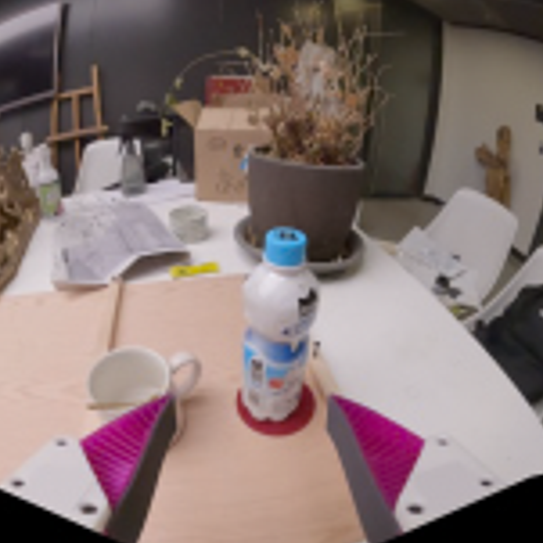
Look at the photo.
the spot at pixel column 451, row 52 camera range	2.604 meters
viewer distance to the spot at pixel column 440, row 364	0.410 meters
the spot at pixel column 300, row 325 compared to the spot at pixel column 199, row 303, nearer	the spot at pixel column 300, row 325
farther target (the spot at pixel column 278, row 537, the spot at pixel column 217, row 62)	the spot at pixel column 217, row 62
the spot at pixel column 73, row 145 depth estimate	1.955 meters
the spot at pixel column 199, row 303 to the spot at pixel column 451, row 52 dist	4.234 meters
